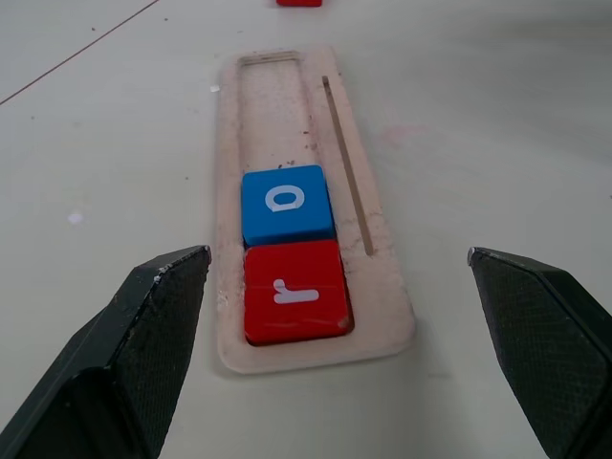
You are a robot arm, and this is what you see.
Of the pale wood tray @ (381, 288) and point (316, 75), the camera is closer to the pale wood tray @ (381, 288).
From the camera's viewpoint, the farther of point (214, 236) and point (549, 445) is point (214, 236).
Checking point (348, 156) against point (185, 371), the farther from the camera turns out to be point (348, 156).
